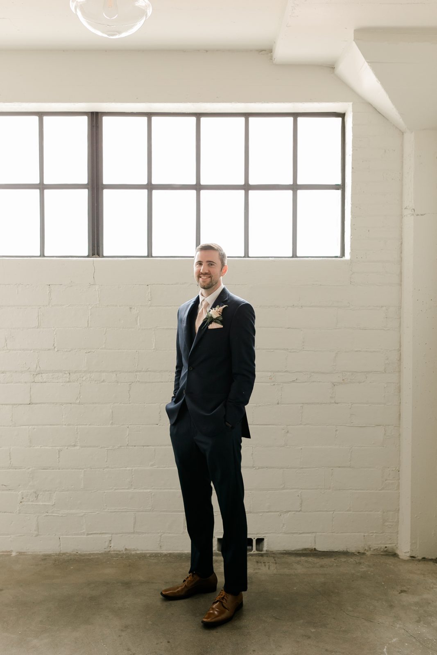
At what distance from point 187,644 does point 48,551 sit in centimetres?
132

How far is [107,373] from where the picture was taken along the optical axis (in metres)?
3.30

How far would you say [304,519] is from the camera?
330cm

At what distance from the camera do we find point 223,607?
2518 mm

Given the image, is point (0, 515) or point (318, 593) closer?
point (318, 593)

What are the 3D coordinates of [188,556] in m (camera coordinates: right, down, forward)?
(-0.18, 1.39, 3.27)

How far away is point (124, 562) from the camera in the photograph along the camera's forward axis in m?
3.19

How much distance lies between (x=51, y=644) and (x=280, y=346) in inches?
75.8

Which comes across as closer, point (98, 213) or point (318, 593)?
point (318, 593)

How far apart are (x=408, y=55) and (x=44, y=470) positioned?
3.12 meters

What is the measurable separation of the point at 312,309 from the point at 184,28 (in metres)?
1.76

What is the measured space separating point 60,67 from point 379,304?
95.1 inches

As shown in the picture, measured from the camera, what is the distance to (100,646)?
2344 mm

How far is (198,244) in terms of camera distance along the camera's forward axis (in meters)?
3.41

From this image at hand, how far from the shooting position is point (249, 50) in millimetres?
3250

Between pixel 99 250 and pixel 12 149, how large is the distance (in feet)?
2.80

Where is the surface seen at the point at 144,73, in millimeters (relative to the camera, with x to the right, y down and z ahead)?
(-449, -1537, 3260)

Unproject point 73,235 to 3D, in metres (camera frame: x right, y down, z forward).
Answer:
(-0.92, -0.59, 3.44)

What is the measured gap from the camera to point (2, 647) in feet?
7.66

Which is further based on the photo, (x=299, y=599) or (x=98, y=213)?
(x=98, y=213)

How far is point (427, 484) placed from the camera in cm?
322
